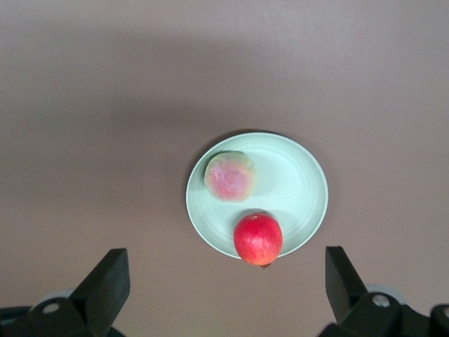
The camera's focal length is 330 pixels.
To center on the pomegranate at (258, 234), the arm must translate right.
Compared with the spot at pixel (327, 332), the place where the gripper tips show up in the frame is higher.
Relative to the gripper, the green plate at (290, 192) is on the right.
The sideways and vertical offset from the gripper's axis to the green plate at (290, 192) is 82 mm right and 85 mm down.
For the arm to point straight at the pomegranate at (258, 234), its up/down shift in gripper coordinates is 135 mm down.
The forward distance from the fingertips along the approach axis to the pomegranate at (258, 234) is 330 mm.
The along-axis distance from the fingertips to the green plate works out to 377 mm.
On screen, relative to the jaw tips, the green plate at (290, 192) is higher.
